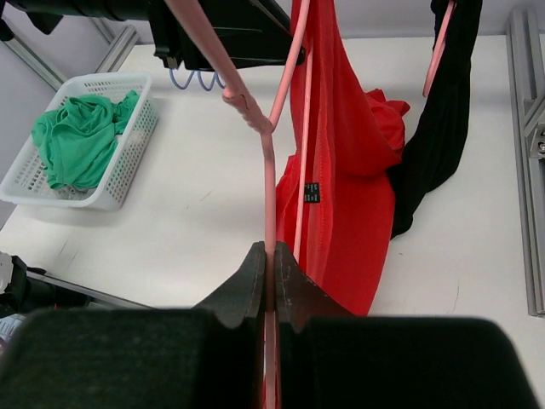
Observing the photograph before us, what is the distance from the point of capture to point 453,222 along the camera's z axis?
0.536m

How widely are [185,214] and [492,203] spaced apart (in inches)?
21.71

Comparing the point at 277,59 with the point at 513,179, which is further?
the point at 513,179

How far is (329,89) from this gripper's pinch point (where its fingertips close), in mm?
145

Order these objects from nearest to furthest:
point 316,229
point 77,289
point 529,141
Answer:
point 316,229
point 529,141
point 77,289

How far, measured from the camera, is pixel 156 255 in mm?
641

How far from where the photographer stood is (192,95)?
32.81 inches

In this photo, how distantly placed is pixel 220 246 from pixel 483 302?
1.408ft

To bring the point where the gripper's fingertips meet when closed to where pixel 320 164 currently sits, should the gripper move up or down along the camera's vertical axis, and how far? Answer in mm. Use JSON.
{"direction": "up", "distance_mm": 50}

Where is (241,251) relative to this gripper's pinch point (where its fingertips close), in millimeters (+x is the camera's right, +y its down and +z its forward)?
(-57, 60, 453)

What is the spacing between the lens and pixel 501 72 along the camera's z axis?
25.52 inches

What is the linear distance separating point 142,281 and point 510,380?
66.0cm

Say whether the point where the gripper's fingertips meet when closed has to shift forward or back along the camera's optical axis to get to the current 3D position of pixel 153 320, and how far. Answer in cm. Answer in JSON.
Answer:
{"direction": "back", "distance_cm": 11.6}

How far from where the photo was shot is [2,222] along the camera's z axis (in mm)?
800

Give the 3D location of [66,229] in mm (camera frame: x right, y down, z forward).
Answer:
(-456, 46, 727)

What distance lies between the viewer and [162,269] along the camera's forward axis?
2.047 ft

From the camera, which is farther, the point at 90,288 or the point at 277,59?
the point at 90,288

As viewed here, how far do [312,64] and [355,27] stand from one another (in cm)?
68.3

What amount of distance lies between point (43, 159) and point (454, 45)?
750 mm

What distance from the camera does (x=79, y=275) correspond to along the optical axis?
0.662m

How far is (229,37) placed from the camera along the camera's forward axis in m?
0.232

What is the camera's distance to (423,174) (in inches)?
17.60

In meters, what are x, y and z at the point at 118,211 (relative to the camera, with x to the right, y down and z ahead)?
(-0.334, 0.006, 0.715)

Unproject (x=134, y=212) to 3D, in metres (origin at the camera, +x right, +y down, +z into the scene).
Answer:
(-0.294, 0.008, 0.703)

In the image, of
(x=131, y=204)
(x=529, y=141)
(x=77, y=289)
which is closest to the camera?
(x=529, y=141)

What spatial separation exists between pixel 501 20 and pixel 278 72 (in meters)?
0.487

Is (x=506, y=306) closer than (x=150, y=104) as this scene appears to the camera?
Yes
